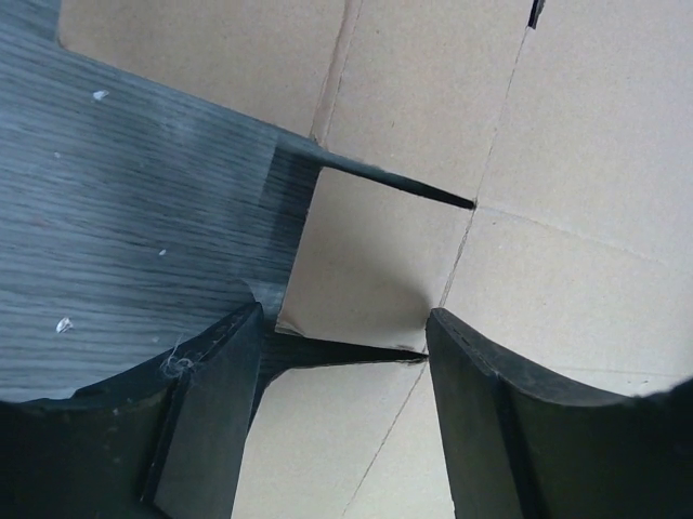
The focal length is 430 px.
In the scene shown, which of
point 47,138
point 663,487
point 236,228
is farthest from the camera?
point 236,228

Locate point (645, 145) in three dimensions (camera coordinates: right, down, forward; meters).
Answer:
(0.136, -0.053, 0.191)

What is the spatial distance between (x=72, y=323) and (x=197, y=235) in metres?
0.044

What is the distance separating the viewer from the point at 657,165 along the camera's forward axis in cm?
19.9

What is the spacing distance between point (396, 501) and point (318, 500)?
4.4 cm

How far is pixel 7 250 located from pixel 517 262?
17.1 centimetres

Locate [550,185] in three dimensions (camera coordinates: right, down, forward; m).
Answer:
(0.083, -0.031, 0.171)

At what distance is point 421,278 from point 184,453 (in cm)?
10.0

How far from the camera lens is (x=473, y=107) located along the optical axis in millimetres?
144

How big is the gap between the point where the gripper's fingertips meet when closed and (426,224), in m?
0.042

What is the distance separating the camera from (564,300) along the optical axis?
0.196 m

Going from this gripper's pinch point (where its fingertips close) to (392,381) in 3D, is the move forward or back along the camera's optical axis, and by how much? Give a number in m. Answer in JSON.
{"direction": "forward", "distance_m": 0.021}

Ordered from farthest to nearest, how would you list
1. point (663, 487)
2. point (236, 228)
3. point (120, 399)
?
point (236, 228)
point (120, 399)
point (663, 487)

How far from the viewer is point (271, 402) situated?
0.500 feet

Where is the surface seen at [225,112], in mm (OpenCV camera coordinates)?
(-35, -42, 121)

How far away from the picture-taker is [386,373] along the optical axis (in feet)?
0.552

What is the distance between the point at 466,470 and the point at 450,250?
80 millimetres

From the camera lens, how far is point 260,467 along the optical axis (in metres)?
0.160

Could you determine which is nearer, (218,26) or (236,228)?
(218,26)

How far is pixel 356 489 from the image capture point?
187 millimetres

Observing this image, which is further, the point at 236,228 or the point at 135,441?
the point at 236,228

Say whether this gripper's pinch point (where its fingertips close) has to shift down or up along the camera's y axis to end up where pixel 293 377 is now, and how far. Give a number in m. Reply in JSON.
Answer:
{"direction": "down", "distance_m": 0.025}

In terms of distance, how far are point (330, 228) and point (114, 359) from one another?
7.9 cm

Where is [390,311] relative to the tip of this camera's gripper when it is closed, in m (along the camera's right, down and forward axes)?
(0.018, 0.001, 0.005)

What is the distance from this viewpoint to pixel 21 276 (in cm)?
11.1

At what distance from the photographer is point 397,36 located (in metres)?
0.125

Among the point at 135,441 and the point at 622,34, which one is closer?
the point at 135,441
